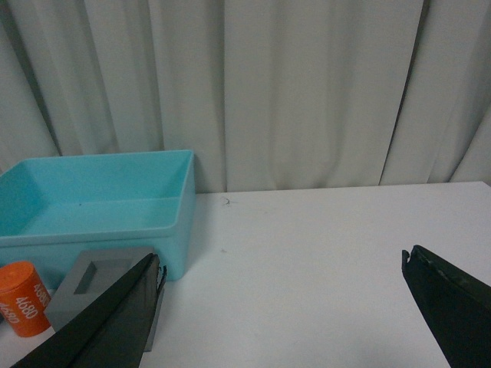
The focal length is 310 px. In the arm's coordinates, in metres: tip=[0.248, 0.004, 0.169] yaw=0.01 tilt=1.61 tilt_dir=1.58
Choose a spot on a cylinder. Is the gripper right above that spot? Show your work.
Cylinder: at (24, 297)
Spot straight below the gripper: below the image
Offset right in the image ≈ -0.260 m
Offset up in the image ≈ 0.164 m
Image right, in the arm's axes = (cos(yaw), sin(yaw)) = (cos(0.01), sin(0.01)) = (1.000, 0.010)
Image up, in the arm's axes = (-sin(yaw), cos(yaw)) = (-0.010, 1.000)
Move = offset right × image right + offset up × image up = -0.260 × (1.000, 0.010) + 0.164 × (-0.010, 1.000) = (-0.262, 0.161) m
Goal = tip + move = (0.248, 0.004) + (-0.262, 0.161) = (-0.014, 0.165) m
Distance to move = √((-0.262)² + 0.161²) = 0.308 m
Lined up (within 0.02 m)? 0.308 ≥ 0.02, so no
